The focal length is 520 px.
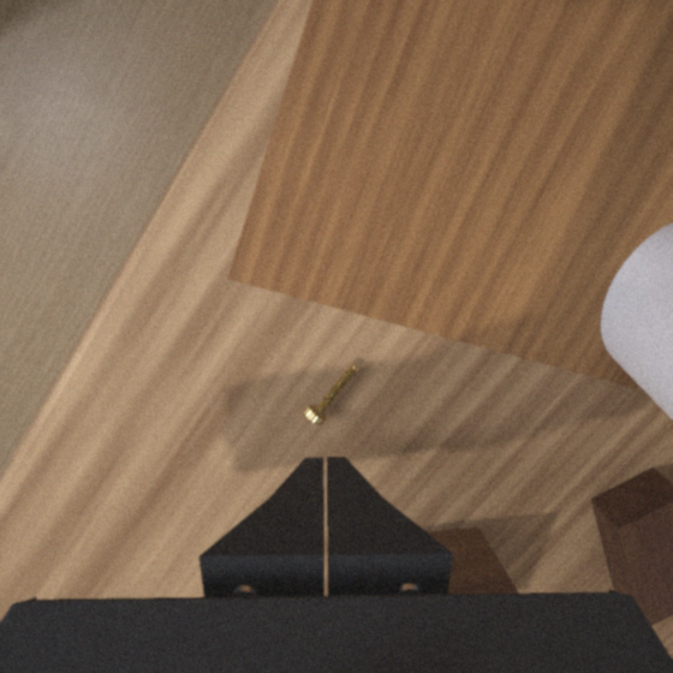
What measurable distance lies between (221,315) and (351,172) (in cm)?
5.4

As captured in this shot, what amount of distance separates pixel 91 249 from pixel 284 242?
2.759 ft

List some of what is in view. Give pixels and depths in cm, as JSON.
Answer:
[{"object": "block", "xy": [639, 540], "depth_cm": 21.9}, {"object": "bolt", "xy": [329, 397], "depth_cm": 16.6}]

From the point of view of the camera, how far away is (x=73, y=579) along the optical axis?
0.181m

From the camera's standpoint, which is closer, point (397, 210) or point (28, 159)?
point (397, 210)

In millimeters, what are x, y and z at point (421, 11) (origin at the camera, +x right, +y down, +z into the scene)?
(21, -79, 126)

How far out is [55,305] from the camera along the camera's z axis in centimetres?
90.3

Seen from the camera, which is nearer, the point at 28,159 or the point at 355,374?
the point at 355,374

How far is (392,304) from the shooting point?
0.161 m

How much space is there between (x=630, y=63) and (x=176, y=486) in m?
0.187

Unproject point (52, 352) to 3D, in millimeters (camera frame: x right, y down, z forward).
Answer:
(-515, 29, 938)

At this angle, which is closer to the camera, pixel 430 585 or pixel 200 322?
pixel 430 585

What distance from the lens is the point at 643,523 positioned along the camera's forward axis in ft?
0.703

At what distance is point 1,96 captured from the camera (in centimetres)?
75.3

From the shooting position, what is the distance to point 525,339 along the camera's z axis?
179 millimetres

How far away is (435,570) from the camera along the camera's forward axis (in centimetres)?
11.2

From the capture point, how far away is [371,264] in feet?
0.503
